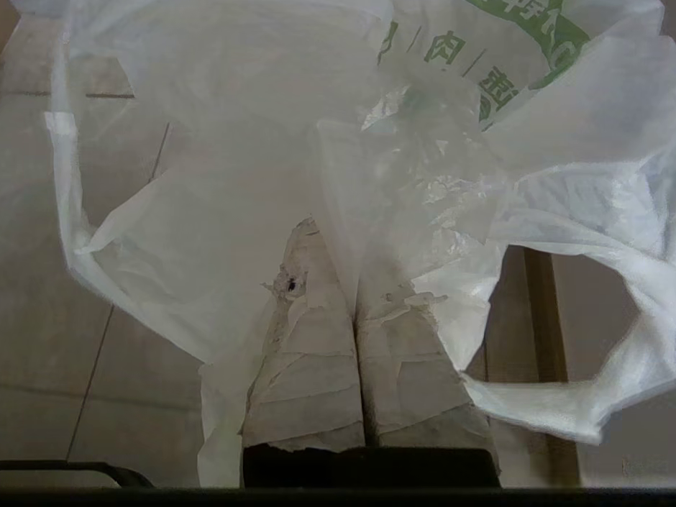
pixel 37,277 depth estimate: 773 mm
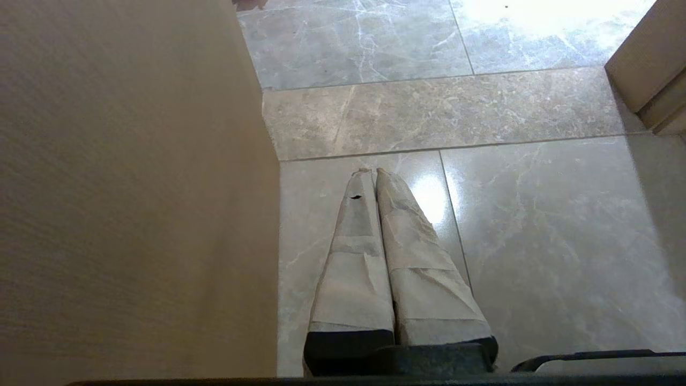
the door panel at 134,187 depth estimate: 276 mm
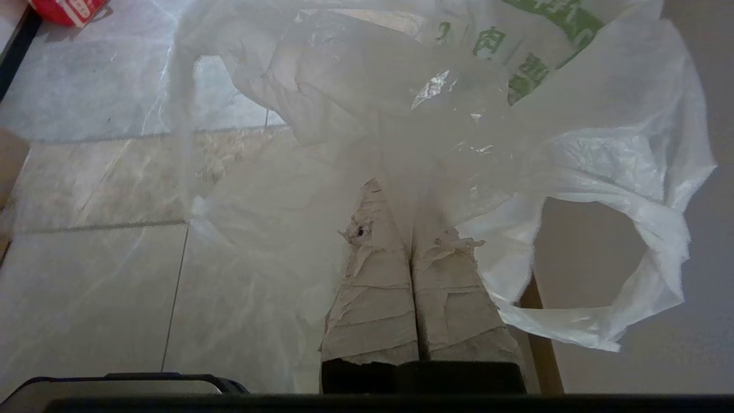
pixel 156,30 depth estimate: 1112 mm
